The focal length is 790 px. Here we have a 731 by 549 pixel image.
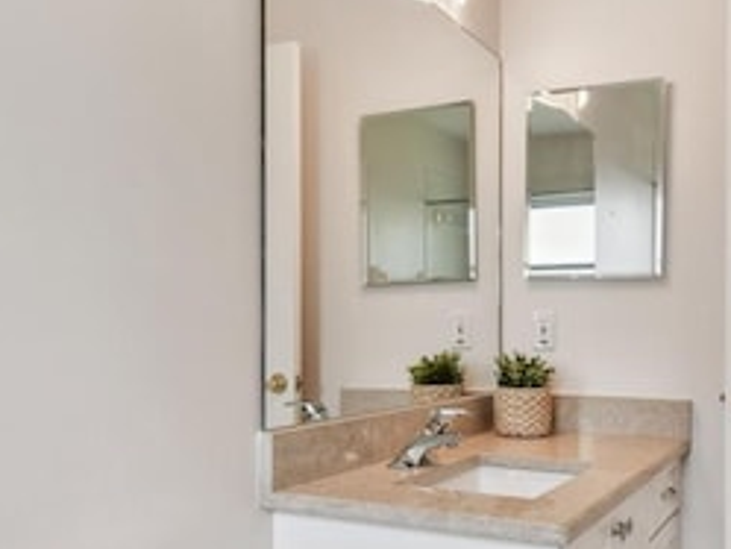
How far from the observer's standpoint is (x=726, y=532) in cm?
200

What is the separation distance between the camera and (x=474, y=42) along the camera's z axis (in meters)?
2.39

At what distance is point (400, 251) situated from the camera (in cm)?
205

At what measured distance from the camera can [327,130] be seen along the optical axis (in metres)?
1.76

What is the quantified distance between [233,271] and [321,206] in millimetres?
331

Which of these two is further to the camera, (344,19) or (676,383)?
(676,383)

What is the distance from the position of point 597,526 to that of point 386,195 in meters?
0.96

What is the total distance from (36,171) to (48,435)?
0.36m

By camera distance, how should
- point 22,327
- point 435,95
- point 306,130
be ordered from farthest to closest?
1. point 435,95
2. point 306,130
3. point 22,327

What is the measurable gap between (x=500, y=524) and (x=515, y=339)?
123 cm

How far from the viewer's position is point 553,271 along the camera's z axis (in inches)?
95.5

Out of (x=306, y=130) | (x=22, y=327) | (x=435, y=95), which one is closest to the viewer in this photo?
(x=22, y=327)

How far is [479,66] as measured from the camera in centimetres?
244

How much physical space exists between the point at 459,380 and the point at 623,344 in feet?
1.69

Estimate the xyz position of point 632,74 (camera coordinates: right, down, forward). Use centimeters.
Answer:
(82, -60, 236)

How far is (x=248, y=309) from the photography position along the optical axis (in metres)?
1.50

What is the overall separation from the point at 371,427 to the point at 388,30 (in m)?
0.97

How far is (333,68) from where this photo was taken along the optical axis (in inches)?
70.2

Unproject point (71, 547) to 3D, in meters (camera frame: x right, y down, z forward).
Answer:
(-0.41, 0.39, 1.14)

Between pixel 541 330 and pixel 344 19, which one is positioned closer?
pixel 344 19

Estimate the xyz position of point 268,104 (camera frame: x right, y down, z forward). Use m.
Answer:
(-0.18, -0.32, 1.57)

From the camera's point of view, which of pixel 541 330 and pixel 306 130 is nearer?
pixel 306 130

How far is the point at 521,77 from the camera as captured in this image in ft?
8.31
